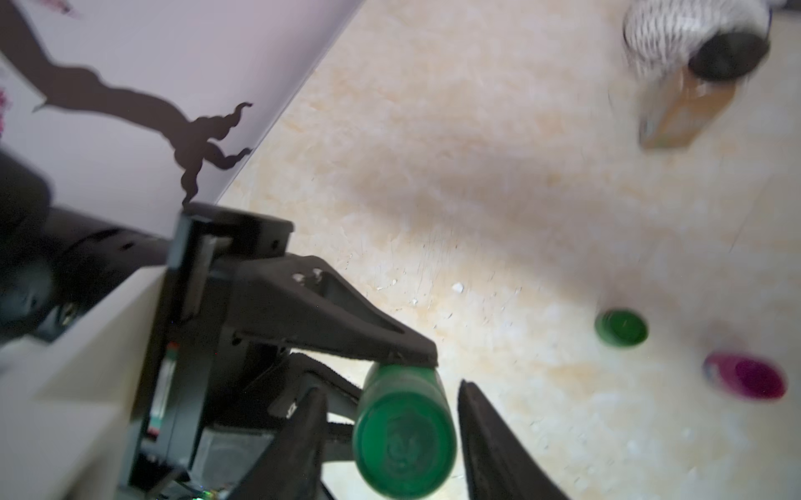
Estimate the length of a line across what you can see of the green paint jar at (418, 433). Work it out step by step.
Physical span: about 3.1 cm
Edges: (354, 430), (455, 435)
Span in pixels = sqrt((455 - 354)^2 + (435 - 430)^2) = 101 px
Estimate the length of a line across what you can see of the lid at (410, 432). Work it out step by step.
Physical span: about 3.1 cm
Edges: (354, 428), (456, 437)
Span in pixels = sqrt((456 - 354)^2 + (437 - 428)^2) = 102 px
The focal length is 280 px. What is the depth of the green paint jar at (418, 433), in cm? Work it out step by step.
Depth = focal length * physical span / span in pixels = 280 * 3.1 / 101 = 8.6 cm
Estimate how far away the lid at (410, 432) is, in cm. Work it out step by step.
Depth = focal length * physical span / span in pixels = 280 * 3.1 / 102 = 8.5 cm
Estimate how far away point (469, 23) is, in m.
0.46
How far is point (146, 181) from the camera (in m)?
0.49
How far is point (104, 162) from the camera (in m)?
0.43
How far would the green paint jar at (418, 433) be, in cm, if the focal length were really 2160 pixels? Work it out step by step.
Depth = focal length * physical span / span in pixels = 2160 * 3.1 / 101 = 66.3 cm
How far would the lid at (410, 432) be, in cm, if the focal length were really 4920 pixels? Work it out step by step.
Depth = focal length * physical span / span in pixels = 4920 * 3.1 / 102 = 149.5 cm
